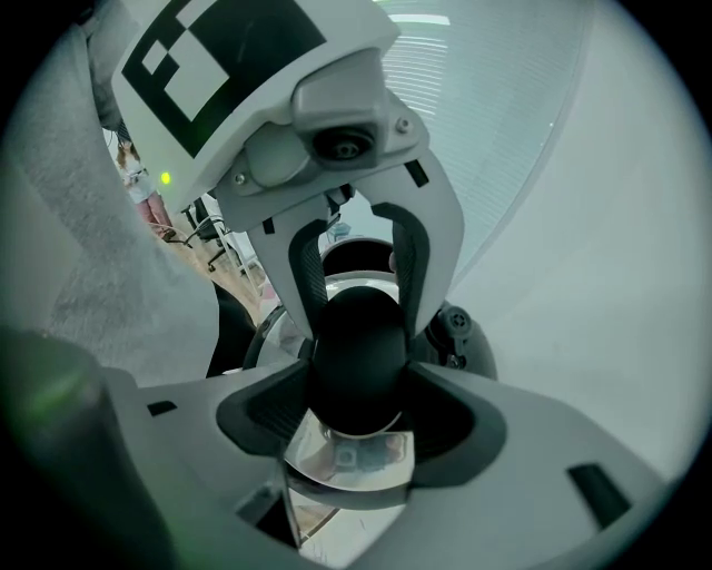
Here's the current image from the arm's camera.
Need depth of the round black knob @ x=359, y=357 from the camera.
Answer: roughly 7.7 centimetres
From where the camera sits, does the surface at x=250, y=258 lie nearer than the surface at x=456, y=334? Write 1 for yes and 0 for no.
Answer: 0
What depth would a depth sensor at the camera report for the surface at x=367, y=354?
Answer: roughly 7.7 centimetres
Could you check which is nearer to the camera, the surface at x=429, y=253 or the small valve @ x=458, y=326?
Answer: the surface at x=429, y=253
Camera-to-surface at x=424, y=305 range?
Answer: roughly 11.0 centimetres
